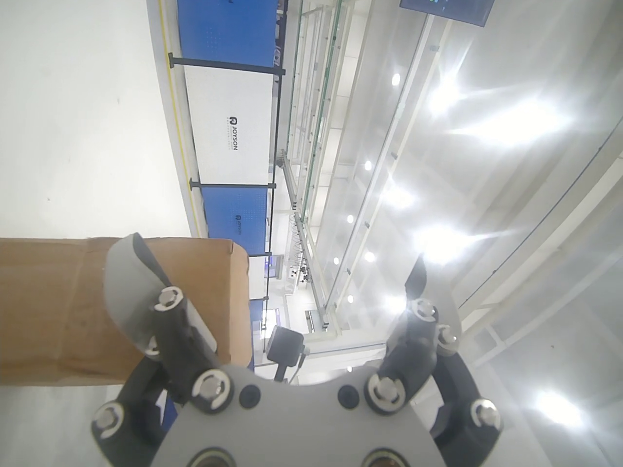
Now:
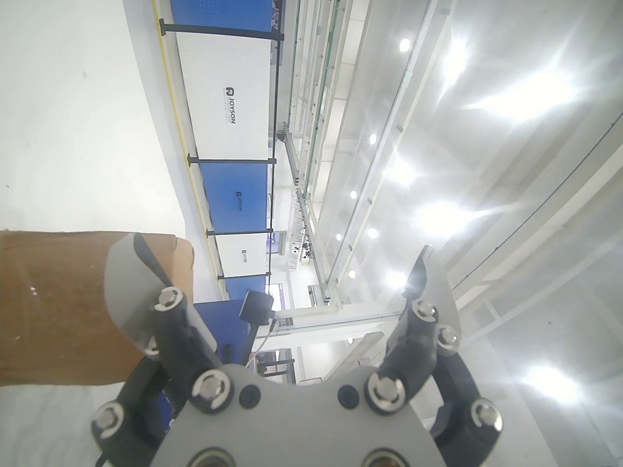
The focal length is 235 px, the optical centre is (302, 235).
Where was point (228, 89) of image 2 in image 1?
[231, 119]
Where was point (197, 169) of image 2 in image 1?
[198, 193]
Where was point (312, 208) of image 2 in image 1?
[310, 232]
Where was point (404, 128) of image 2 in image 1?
[398, 155]
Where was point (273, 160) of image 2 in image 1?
[272, 185]
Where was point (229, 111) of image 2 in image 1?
[231, 139]
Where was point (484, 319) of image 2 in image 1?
[486, 344]
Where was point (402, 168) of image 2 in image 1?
[397, 192]
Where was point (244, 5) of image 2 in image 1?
[248, 42]
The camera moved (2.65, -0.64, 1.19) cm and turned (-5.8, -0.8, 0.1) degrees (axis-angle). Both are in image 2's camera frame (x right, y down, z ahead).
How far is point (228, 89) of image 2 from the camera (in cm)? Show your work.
Same point in image 1: (231, 119)
Lens distortion: small
Without the rotation = (231, 119) rotated by (5.8, 0.8, -0.1) degrees = (230, 88)
Disparity in x = 230 - 228 = 2 px, too small to triangulate
Depth by eye ≈ 261.1 cm
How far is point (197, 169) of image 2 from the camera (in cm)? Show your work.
Same point in image 1: (198, 193)
Lens distortion: small
Without the rotation = (198, 193) rotated by (5.8, 0.8, -0.1) degrees = (199, 168)
Disparity in x = 199 - 197 = 2 px, too small to triangulate
Depth by eye ≈ 329.3 cm
